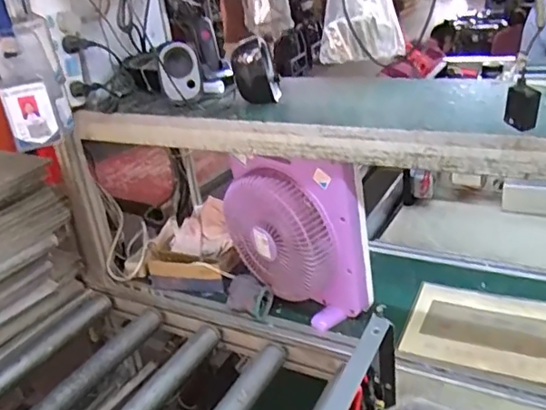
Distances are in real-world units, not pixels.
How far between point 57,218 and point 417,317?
78.8 centimetres

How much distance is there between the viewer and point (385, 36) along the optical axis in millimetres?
1078

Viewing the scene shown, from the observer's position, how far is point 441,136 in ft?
2.445

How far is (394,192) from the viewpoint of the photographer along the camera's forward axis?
155.3cm

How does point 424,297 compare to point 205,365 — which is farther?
point 205,365

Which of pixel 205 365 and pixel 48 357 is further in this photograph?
pixel 205 365

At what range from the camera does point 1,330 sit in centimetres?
112.6

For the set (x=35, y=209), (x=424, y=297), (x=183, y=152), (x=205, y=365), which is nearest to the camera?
(x=424, y=297)

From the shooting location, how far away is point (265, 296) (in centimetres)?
105.7

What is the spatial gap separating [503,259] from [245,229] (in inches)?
22.41

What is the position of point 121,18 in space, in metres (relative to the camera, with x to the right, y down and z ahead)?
(-0.306, -0.375, 1.082)

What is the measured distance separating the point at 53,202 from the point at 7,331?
0.287 metres

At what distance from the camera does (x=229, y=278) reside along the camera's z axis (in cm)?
113.2

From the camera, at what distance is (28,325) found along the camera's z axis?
3.790ft

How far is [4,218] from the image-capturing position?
1110mm

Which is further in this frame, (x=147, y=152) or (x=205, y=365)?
(x=147, y=152)

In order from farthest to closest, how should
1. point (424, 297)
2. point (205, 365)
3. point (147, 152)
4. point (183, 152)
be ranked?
point (147, 152)
point (205, 365)
point (183, 152)
point (424, 297)

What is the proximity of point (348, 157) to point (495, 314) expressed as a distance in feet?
1.365

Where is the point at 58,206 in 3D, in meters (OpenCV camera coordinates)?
(-0.477, 0.003, 1.195)

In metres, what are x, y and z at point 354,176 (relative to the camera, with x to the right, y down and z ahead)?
(0.132, -0.047, 0.877)

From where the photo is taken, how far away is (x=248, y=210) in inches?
40.22

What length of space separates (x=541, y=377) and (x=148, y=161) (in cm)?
149.8

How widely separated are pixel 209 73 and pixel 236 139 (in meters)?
0.306
